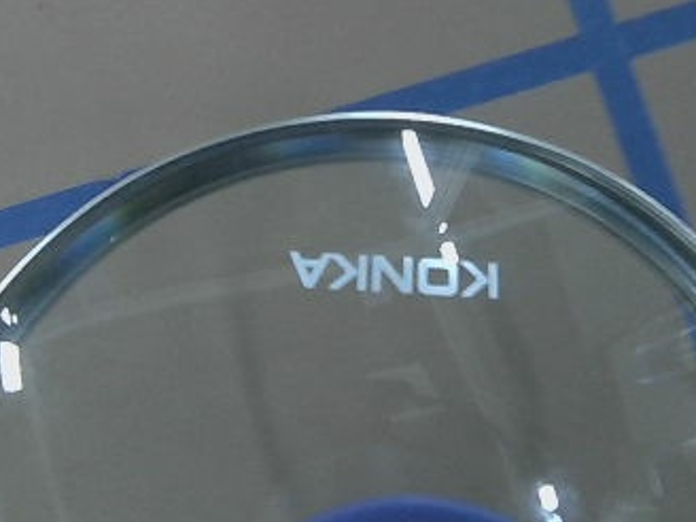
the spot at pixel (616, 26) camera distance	25.3 cm
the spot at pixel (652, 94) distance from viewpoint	25.2 cm
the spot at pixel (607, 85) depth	25.3 cm
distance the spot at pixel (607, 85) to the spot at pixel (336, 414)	10.9 cm
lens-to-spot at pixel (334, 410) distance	23.4 cm
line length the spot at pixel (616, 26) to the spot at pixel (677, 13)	1.6 cm
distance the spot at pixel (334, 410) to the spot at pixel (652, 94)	11.4 cm
